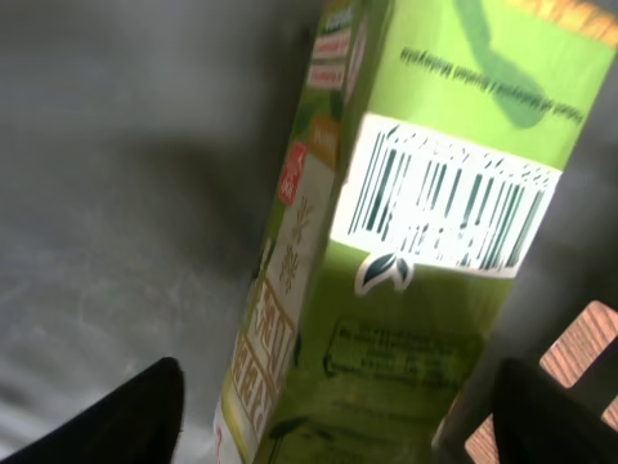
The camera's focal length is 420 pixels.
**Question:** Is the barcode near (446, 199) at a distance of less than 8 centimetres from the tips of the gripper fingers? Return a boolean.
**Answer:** true

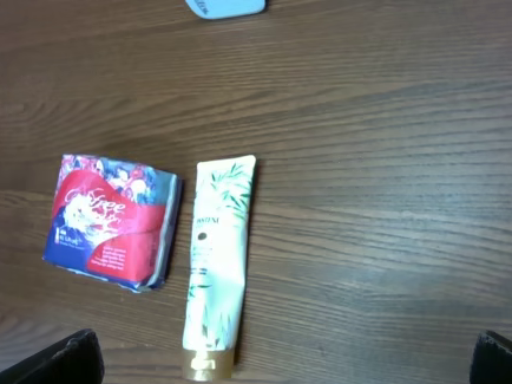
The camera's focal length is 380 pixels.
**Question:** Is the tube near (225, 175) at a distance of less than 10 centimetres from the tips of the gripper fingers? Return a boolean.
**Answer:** false

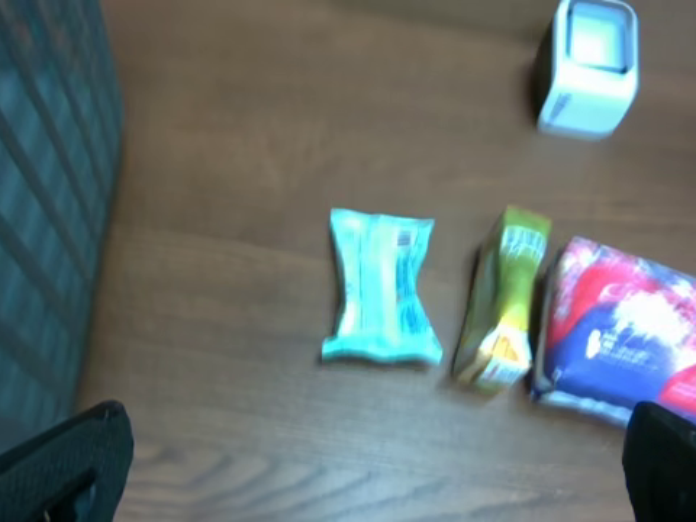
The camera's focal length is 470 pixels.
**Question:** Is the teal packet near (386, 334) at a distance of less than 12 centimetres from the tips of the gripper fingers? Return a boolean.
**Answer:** false

